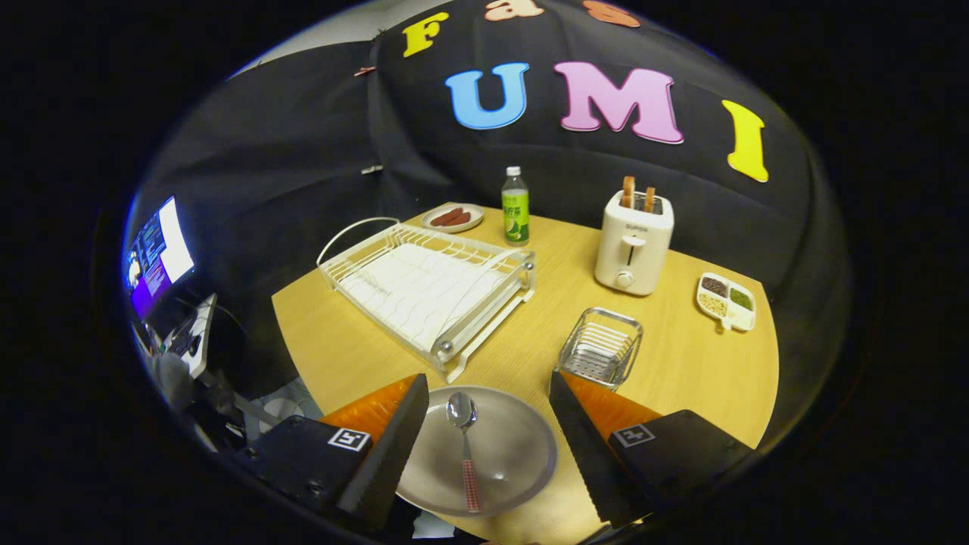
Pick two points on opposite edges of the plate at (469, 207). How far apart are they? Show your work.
True size ≈ 19.9 cm
Opposite edges: (421, 221), (483, 214)
Size in the image = √((483 − 421)² + (221 − 214)²) = 62 px
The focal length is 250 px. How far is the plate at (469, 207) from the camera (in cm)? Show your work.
Distance = focal length × true size / size in the image = 250 × 19.9 / 62 = 80.2 cm
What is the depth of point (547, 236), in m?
0.635
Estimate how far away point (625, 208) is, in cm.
35.5
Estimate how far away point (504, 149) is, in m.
0.693
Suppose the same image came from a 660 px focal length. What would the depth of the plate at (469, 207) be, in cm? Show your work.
Distance = focal length × true size / size in the image = 660 × 19.9 / 62 = 211.8 cm
